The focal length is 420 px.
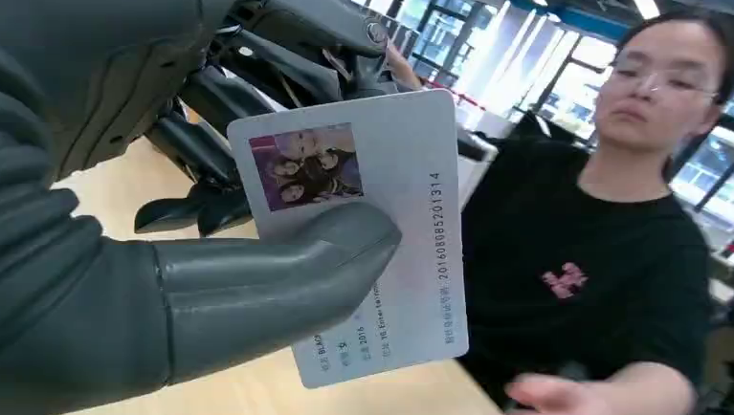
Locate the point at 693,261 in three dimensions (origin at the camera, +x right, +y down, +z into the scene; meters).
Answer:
(0.418, 0.069, 0.535)

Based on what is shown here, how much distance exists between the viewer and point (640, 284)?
547 millimetres

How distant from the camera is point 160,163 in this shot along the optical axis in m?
0.679

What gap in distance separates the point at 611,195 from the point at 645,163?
0.059 metres

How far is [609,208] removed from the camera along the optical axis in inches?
23.14

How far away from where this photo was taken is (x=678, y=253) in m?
0.541

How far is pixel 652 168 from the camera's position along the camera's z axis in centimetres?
56.9

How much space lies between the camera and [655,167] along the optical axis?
1.867ft

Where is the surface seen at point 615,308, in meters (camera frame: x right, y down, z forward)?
(0.331, 0.135, 0.555)

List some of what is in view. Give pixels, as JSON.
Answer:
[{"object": "card", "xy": [416, 233]}]

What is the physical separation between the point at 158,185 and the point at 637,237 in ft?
2.245

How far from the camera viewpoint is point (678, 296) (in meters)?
0.517

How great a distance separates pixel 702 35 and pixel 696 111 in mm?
89

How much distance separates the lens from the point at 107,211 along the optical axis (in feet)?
1.645
